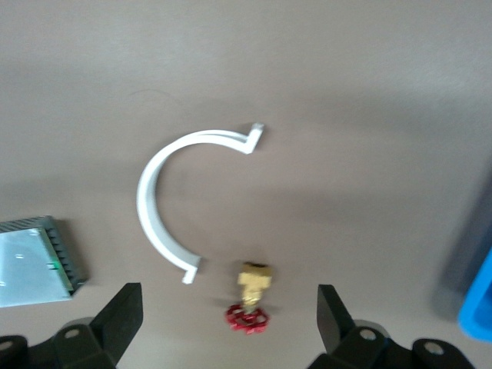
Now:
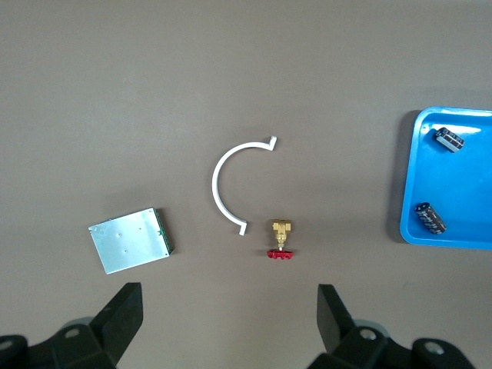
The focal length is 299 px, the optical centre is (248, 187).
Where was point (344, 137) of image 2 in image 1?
[394, 139]
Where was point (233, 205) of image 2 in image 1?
[178, 229]
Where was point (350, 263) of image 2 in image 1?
hidden
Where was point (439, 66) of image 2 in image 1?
out of view
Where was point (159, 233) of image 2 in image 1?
[52, 266]
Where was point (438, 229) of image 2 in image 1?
out of view
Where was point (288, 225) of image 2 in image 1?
[266, 279]
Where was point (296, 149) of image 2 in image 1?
[298, 150]
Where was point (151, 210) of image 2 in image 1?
[36, 231]
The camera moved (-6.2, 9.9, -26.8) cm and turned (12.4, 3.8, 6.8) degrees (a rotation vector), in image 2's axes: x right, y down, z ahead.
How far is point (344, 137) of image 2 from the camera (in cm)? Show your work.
In image 1: (394, 139)
Lens distortion: small
With the camera's turn undone = (394, 139) rotated by (-12.4, -3.8, -6.8) degrees = (365, 189)
Parallax in y = 189 − 137 = 52 px
Pixels from centre = 189 − 187 = 2 px
Depth = (focal length × move down − pixels from centre × move ahead) ÷ parallax = (299 × 9.9 − 2 × (-26.8)) ÷ 52 = (2960.1 − (-53.6)) ÷ 52 = 3013.7 ÷ 52 = 58.0 cm
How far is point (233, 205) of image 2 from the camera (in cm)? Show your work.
In image 1: (178, 229)
Lens distortion: small
With the camera's turn undone = (178, 229) rotated by (-12.4, -3.8, -6.8) degrees = (162, 310)
Parallax in y = 310 − 205 = 105 px
Pixels from centre = 310 − 187 = 123 px
Depth = (focal length × move down − pixels from centre × move ahead) ÷ parallax = (299 × 9.9 − 123 × (-26.8)) ÷ 105 = (2960.1 − (-3296.4)) ÷ 105 = 6256.5 ÷ 105 = 59.6 cm
